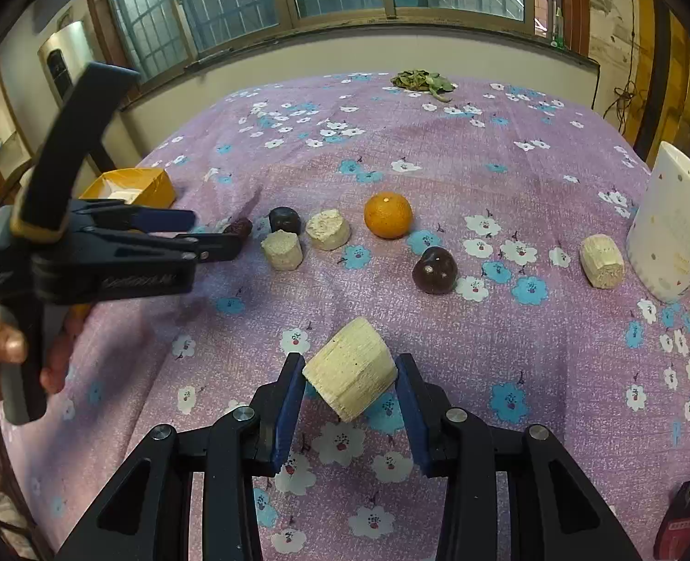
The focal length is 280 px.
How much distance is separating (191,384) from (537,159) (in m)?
0.369

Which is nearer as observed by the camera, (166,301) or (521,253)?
(521,253)

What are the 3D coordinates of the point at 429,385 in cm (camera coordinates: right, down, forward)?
(2.9, 3.6, 8.9)

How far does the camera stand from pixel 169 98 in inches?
47.32

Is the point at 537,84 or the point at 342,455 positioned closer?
the point at 342,455

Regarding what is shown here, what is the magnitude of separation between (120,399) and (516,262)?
29.3 cm

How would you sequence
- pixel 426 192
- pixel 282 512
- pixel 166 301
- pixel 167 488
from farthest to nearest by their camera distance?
pixel 426 192 → pixel 166 301 → pixel 282 512 → pixel 167 488

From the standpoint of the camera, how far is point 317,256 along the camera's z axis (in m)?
0.190

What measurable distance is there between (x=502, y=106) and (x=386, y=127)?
0.215 metres

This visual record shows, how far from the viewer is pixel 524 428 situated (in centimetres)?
10.5

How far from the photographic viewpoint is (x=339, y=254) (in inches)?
7.46

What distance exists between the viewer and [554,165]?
22.5cm

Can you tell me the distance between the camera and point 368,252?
186 mm

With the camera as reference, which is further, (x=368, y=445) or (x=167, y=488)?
(x=368, y=445)

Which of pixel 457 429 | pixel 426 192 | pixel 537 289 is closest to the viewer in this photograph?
pixel 457 429

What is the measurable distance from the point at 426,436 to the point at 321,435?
0.071 metres

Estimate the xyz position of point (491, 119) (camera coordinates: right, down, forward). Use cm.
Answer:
(19.5, -21.7, 29.8)

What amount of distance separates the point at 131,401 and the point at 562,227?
34.8cm

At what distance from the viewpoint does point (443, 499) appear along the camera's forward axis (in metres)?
0.094

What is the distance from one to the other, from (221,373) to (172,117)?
1898mm

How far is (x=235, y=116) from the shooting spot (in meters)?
0.426

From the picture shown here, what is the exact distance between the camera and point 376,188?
0.225m

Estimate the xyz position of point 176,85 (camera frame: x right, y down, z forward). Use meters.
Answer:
(-0.976, -1.135, 1.131)
